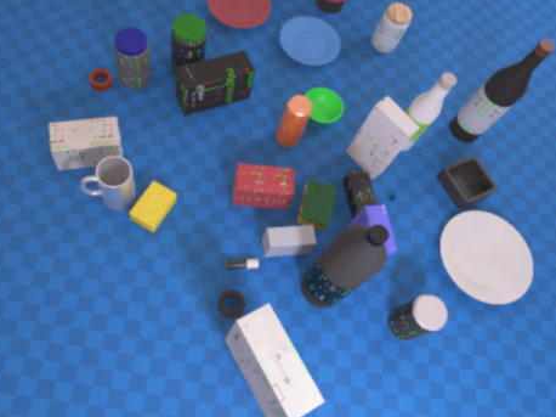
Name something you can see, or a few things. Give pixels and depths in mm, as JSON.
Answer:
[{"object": "mug", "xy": [113, 176], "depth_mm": 994}, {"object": "block", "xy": [288, 241], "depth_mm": 977}, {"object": "can", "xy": [294, 120], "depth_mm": 1038}, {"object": "plate", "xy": [239, 4], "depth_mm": 1279}]

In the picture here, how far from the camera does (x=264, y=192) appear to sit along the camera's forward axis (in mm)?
998

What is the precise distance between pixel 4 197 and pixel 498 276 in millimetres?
1050

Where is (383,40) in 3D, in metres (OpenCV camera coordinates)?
(0.264, -0.424, 1.271)

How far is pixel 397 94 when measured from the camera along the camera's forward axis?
4.144ft

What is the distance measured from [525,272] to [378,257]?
50.7 centimetres

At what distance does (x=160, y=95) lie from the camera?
1128mm

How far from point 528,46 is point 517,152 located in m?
0.364

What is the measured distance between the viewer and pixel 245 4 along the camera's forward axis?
1283mm

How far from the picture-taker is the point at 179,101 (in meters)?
1.118

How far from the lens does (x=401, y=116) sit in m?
0.996

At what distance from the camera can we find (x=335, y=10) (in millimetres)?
1323

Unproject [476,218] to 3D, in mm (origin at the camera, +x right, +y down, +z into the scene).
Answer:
(442, 22, 1141)

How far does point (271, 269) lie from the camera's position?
39.94 inches
